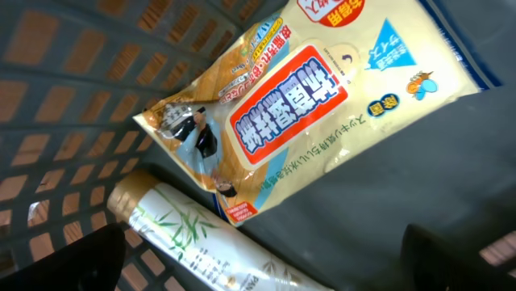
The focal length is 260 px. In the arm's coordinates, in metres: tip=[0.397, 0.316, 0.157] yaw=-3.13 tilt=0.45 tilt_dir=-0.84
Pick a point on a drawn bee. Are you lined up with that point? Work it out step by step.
Drawn bee: at (422, 85)
Spot straight below the gripper: (302, 173)
Error right in the picture ~ 0.076 m
Error up in the picture ~ 0.064 m
Picture right, in the arm's axes = (cos(yaw), sin(yaw)) = (cos(-3.13), sin(-3.13)) = (-1.000, -0.012)
Picture up, in the arm's axes = (-sin(yaw), cos(yaw)) = (0.012, -1.000)
Move = error right * picture right + error up * picture up = 0.076 * (-1.000, -0.012) + 0.064 * (0.012, -1.000) = (-0.075, -0.065) m
New position = tip + move = (0.397, 0.316) + (-0.075, -0.065) = (0.322, 0.251) m
Length of the move = sqrt((-0.075)**2 + (-0.065)**2) = 0.099 m
Lined up (within 0.02 m)? 0.099 >= 0.02, so no
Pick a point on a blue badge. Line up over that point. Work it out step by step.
Blue badge: at (389, 53)
Spot straight below the gripper: (302, 173)
Error right in the picture ~ 0.055 m
Error up in the picture ~ 0.083 m
Picture right, in the arm's axes = (cos(yaw), sin(yaw)) = (cos(-3.13), sin(-3.13)) = (-1.000, -0.012)
Picture up, in the arm's axes = (-sin(yaw), cos(yaw)) = (0.012, -1.000)
Move = error right * picture right + error up * picture up = 0.055 * (-1.000, -0.012) + 0.083 * (0.012, -1.000) = (-0.054, -0.084) m
New position = tip + move = (0.397, 0.316) + (-0.054, -0.084) = (0.343, 0.232) m
Length of the move = sqrt((-0.054)**2 + (-0.084)**2) = 0.100 m
Lined up to begin with (within 0.02 m)? 0.100 >= 0.02, so no
